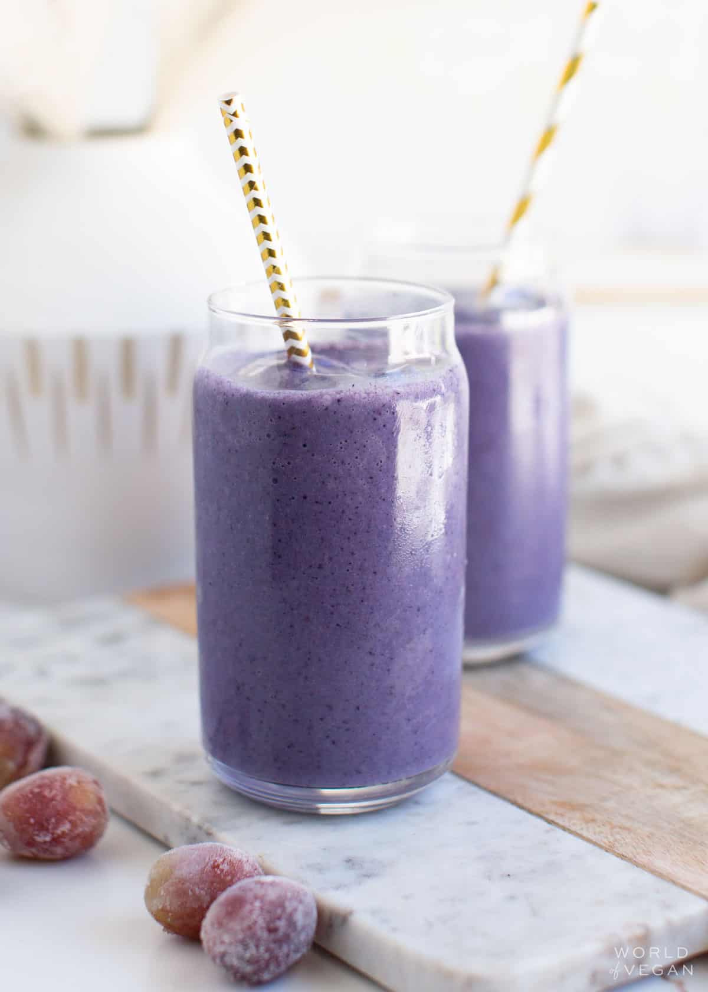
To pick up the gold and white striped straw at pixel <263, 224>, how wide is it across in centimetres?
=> Roughly 0.6 cm.
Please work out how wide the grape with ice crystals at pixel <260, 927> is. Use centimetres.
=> Roughly 2.3 cm.
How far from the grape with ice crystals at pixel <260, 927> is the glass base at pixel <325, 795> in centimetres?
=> Roughly 6.5 cm.
